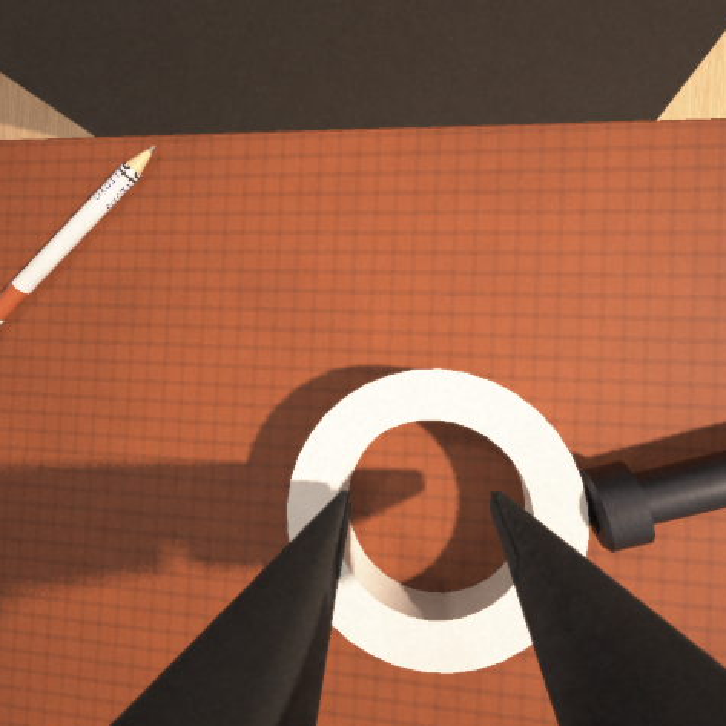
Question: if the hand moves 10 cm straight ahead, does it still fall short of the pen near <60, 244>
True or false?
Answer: false

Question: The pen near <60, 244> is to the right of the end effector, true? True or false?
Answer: false

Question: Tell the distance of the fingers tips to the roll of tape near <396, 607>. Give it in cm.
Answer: It measures 4.5 cm.

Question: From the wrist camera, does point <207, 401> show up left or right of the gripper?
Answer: Looks like left.

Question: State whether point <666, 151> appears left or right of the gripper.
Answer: That's right.

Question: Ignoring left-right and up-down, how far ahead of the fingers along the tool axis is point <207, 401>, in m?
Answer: 0.049 m.

